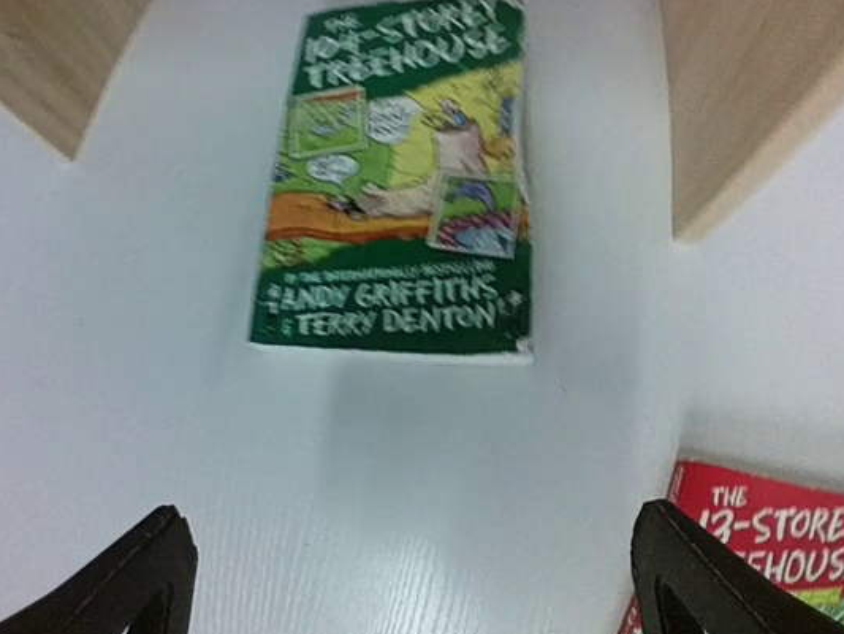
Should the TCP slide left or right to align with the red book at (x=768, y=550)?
right

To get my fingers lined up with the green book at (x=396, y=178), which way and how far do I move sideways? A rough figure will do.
7mm left

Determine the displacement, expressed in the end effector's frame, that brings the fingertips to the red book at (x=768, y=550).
169mm right; 121mm down; 54mm forward

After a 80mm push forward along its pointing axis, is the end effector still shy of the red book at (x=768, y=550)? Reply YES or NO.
NO

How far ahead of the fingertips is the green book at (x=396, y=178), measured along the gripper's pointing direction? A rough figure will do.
roughly 189mm

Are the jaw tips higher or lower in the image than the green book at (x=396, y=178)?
lower

